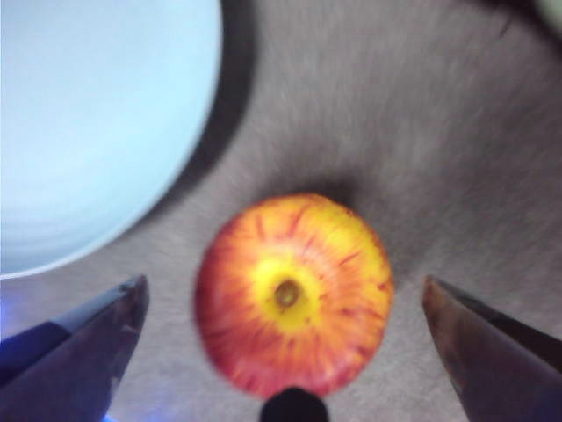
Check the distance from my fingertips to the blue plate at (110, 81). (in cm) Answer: Around 12.7cm
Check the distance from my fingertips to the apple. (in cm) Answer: Around 0.7cm
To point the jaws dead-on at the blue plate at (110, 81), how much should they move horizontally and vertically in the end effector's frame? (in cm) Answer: Left by 8.1cm, then up by 6.1cm
